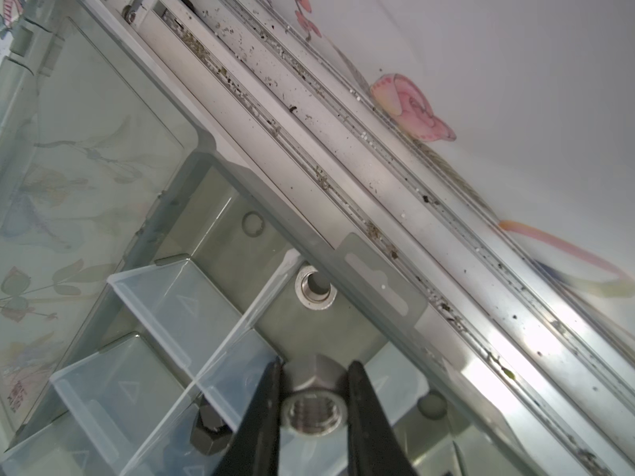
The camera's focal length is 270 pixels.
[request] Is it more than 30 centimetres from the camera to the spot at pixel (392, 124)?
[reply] no
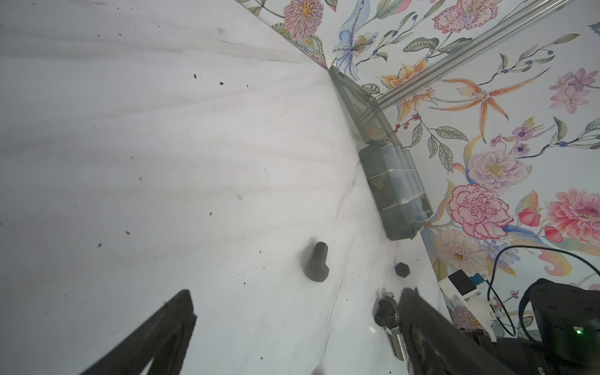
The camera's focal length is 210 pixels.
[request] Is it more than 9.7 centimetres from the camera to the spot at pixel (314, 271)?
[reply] yes
